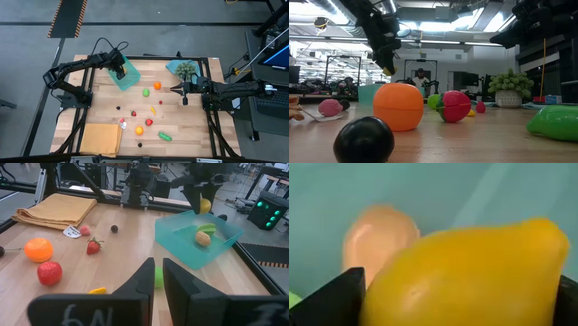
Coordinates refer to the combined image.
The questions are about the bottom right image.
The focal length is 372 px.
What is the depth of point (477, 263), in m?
0.077
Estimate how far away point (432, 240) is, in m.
0.083
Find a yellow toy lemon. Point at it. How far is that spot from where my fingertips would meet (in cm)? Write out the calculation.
Where the fingertips would meet: pixel (449, 284), depth: about 11.0 cm
Yellow toy lemon: pixel (460, 312), depth: about 7.5 cm
Ahead = object depth - fingertip depth = 7.5 - 11.0 = -3.5 cm
Right of the fingertips: about -0.1 cm
Down from the fingertips: about 0.0 cm
Straight-line distance = sqrt(ahead^2 + right^2 + down^2) = sqrt((-3.5)^2 + (-0.1)^2 + 0.0^2) = 3.5 cm
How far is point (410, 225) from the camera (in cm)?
19.5
